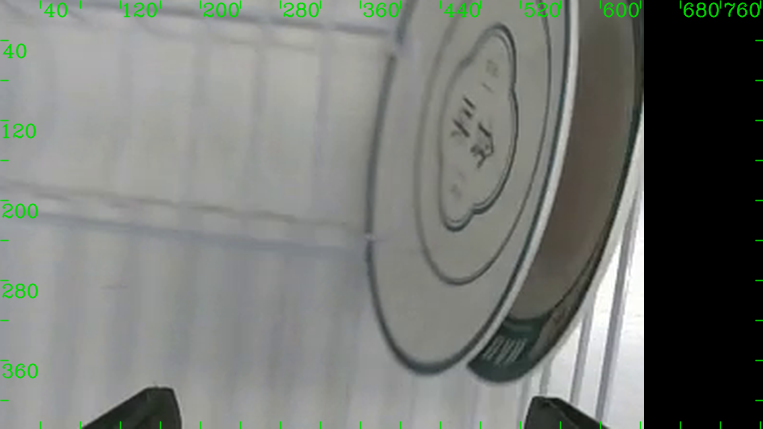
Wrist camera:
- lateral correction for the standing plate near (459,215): Right.
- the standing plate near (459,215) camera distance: 264mm.
